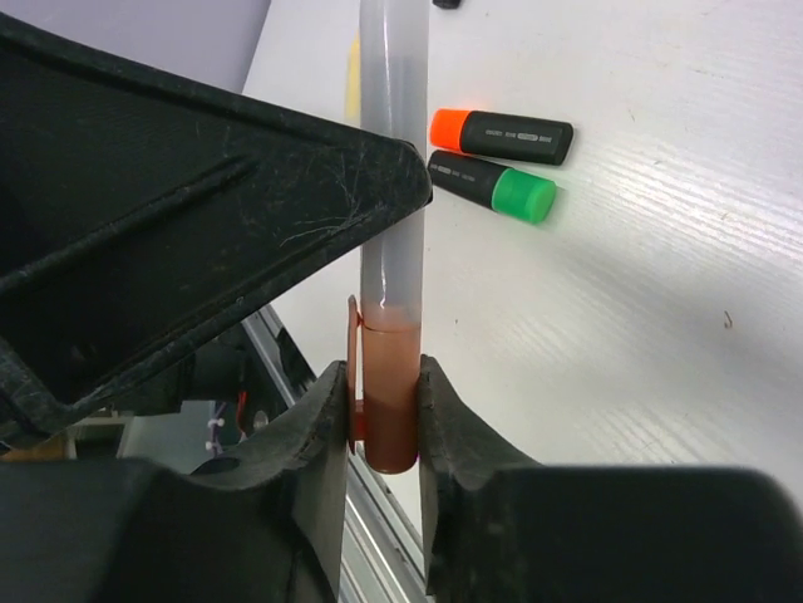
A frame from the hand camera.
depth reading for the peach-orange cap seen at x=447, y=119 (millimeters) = 329
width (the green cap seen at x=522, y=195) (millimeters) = 35
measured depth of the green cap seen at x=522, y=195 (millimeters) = 276
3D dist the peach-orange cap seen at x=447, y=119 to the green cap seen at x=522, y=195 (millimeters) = 90
